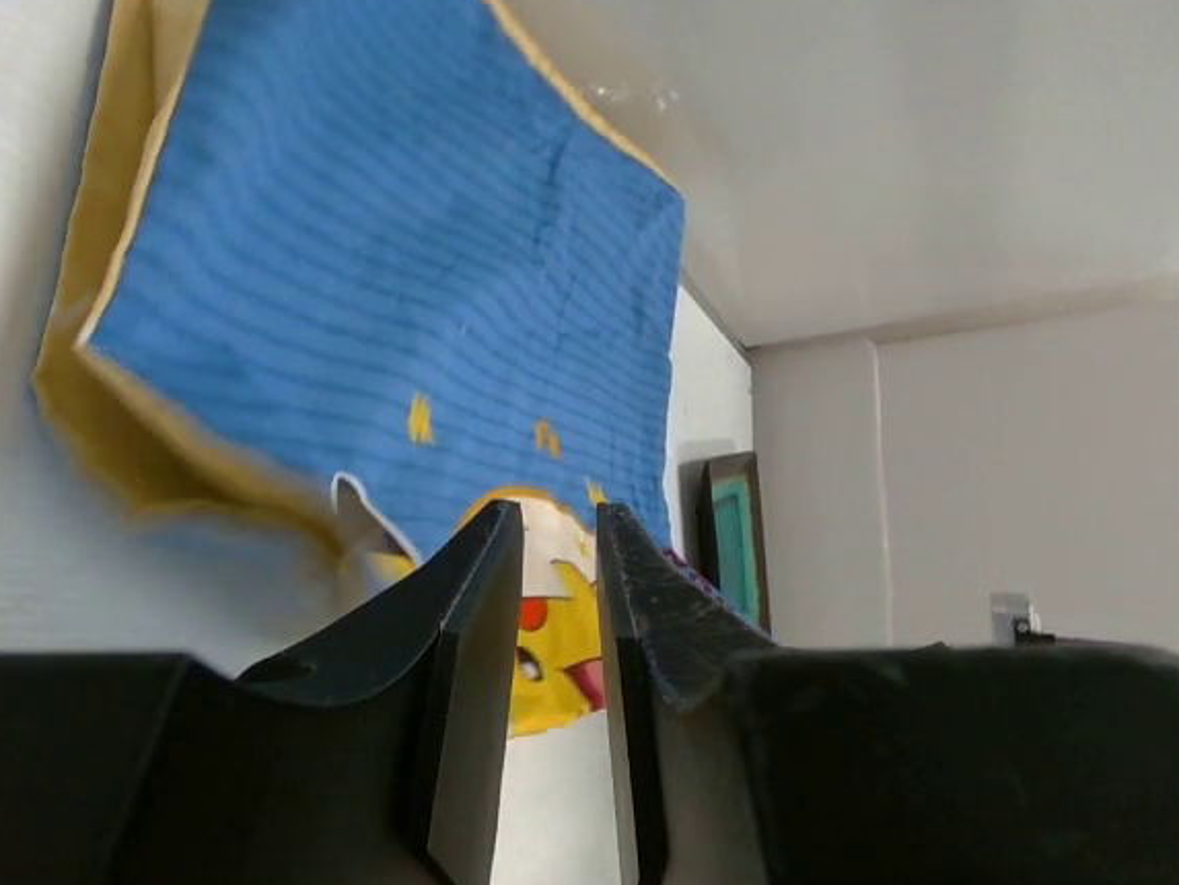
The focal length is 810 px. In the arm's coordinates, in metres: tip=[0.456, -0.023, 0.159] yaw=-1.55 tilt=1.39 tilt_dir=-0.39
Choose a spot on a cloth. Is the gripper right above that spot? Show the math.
Cloth: pixel (377, 231)
Spot straight below the gripper: (58, 545)
Offset right in the picture: about 0.104 m
Offset up in the picture: about 0.134 m
Picture right, in the arm's axes = (cos(yaw), sin(yaw)) = (cos(-1.55), sin(-1.55)) = (0.021, -1.000)
Picture up, in the arm's axes = (-sin(yaw), cos(yaw)) = (1.000, 0.021)
Move = offset right * picture right + offset up * picture up = 0.104 * (0.021, -1.000) + 0.134 * (1.000, 0.021) = (0.136, -0.101) m
Target = tip + move = (0.456, -0.023) + (0.136, -0.101) = (0.592, -0.124) m
Distance to move = sqrt(0.136^2 + (-0.101)^2) = 0.169 m
Lined up (within 0.02 m)? 0.169 >= 0.02, so no
